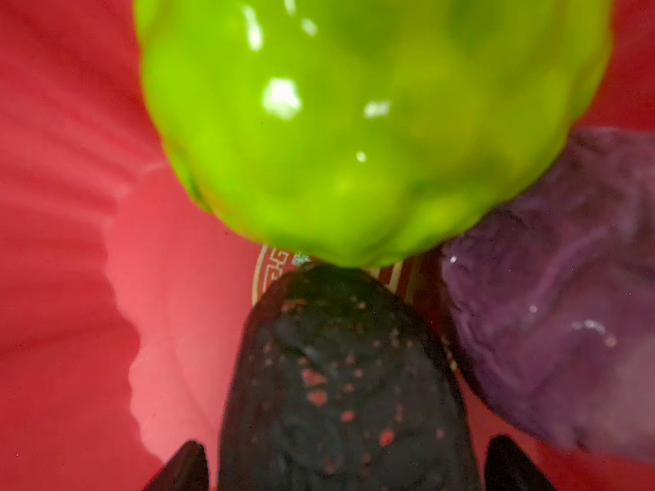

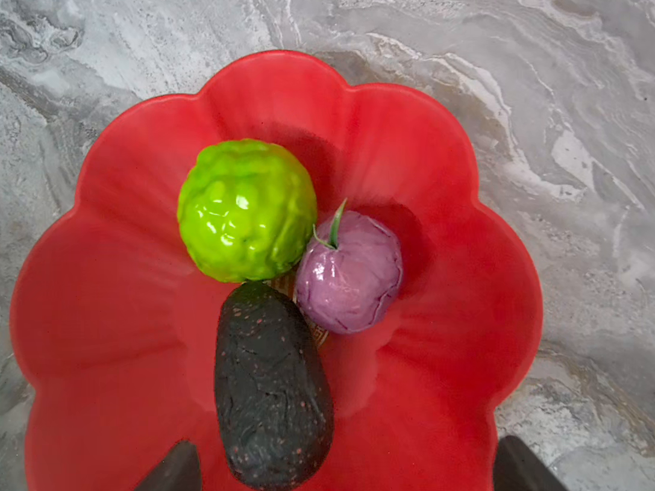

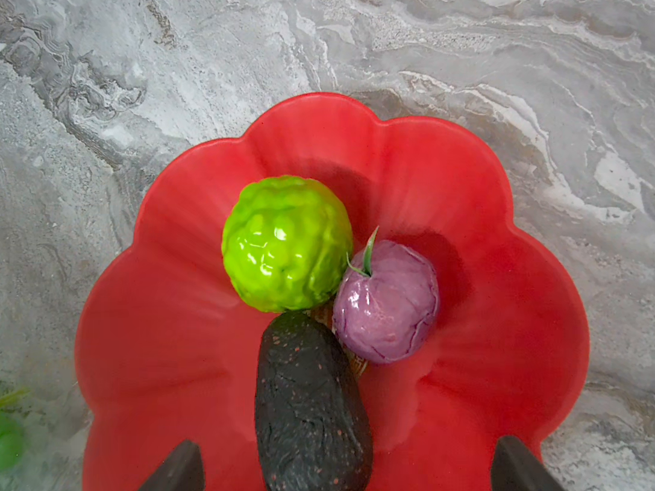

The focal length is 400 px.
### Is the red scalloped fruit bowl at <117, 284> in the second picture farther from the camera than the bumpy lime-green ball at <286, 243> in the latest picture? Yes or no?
Yes

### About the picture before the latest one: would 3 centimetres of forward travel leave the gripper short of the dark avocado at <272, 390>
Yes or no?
Yes

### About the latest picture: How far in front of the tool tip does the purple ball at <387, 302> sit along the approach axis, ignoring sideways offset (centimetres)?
9 centimetres

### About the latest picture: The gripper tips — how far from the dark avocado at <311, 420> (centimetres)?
9 centimetres

